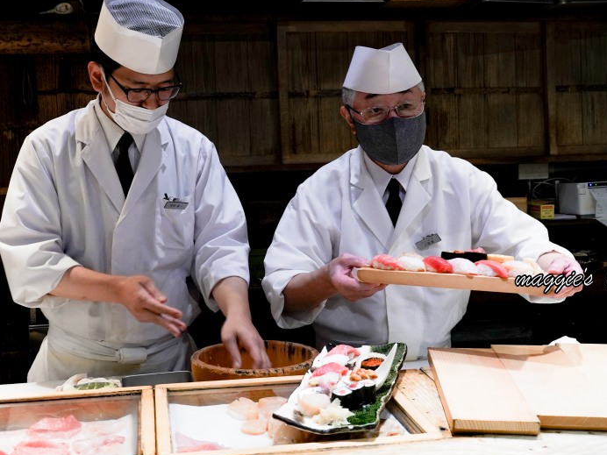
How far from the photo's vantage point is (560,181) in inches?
232

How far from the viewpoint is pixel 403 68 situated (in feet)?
9.39

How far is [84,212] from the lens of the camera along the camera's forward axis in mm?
2568

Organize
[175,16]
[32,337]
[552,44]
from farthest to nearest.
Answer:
1. [552,44]
2. [32,337]
3. [175,16]

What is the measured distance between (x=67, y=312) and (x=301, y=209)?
101cm

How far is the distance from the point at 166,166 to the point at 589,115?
401cm

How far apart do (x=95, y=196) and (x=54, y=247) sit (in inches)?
10.0

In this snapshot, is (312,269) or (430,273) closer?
(430,273)

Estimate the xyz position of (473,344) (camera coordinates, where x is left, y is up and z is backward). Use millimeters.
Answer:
(-1226, -852, -5245)

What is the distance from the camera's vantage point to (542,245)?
2.75m

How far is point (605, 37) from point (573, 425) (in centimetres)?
462

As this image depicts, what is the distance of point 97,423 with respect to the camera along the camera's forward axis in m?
1.77

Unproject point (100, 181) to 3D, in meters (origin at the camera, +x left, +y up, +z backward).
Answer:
(0.75, 0.17, -2.55)

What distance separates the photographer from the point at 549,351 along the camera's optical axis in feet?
7.11

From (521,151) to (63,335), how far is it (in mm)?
3927

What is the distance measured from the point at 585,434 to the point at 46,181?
1903 millimetres

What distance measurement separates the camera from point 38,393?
1.97 m

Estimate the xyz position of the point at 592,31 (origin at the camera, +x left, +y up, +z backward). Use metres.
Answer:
(-2.20, 1.50, -5.52)

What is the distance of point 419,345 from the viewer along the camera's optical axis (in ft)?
8.99

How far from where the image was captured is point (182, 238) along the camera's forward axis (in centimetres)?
271

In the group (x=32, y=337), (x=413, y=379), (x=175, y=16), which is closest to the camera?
(x=413, y=379)

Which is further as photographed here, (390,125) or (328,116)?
(328,116)

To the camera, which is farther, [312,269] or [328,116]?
[328,116]
